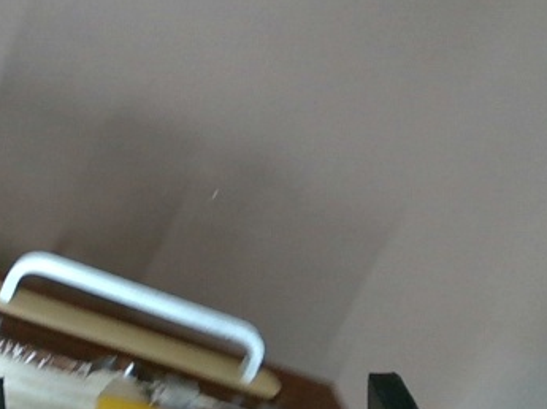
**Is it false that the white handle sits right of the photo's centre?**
yes

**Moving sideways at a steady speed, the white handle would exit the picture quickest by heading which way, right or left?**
left

